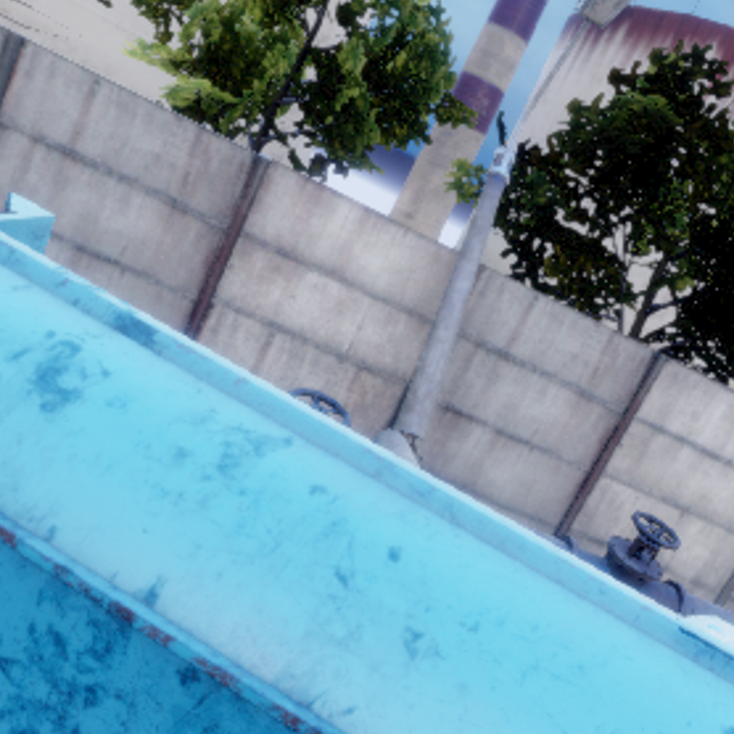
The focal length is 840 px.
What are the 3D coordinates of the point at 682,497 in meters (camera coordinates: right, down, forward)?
(4.58, 1.92, 11.95)

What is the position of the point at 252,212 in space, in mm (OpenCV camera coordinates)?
(-1370, -1826, 10446)

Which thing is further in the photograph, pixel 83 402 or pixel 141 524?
pixel 83 402

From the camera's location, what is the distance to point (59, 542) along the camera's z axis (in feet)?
12.2

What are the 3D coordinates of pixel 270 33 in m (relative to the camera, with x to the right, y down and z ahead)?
(-1.89, -6.61, 17.58)

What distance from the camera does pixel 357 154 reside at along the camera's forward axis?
15761 millimetres

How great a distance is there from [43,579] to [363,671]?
148 centimetres

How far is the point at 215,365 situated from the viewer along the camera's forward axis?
14.9 ft

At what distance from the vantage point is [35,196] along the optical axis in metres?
10.1

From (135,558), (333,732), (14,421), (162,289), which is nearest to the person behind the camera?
(333,732)

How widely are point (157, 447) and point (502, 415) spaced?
7.96 m

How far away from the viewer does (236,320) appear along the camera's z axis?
35.3ft

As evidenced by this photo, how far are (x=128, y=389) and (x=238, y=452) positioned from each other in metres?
0.65

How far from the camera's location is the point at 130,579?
363cm

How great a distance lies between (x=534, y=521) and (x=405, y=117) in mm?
7670

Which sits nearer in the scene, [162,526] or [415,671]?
[415,671]

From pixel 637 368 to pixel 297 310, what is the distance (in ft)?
15.3

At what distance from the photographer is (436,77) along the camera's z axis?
14.9 meters

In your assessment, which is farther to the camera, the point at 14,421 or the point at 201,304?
the point at 201,304

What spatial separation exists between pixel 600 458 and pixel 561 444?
609 millimetres

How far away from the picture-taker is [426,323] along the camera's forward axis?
10982mm

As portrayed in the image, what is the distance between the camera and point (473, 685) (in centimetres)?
343

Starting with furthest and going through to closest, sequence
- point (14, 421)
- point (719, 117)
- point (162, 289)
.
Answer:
point (719, 117) → point (162, 289) → point (14, 421)
